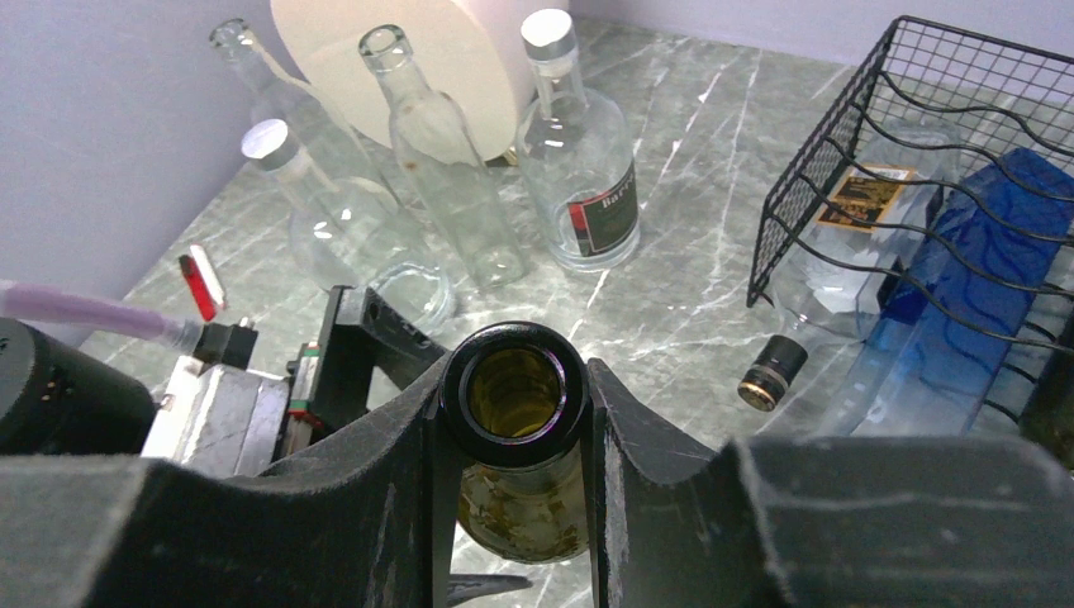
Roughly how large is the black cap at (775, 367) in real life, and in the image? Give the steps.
Actual size ≈ 5.6 cm
Opposite edges: (750, 404), (795, 341)
Size in pixels = √((795 − 750)² + (404 − 341)²) = 77 px
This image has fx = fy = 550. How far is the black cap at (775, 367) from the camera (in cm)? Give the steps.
Depth = focal length × actual size / size in pixels = 550 × 5.6 / 77 = 40.0 cm
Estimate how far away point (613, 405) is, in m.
0.104
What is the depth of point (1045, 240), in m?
0.379
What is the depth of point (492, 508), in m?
0.143
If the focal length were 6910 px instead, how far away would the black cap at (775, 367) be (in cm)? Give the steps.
Depth = focal length × actual size / size in pixels = 6910 × 5.6 / 77 = 502.5 cm
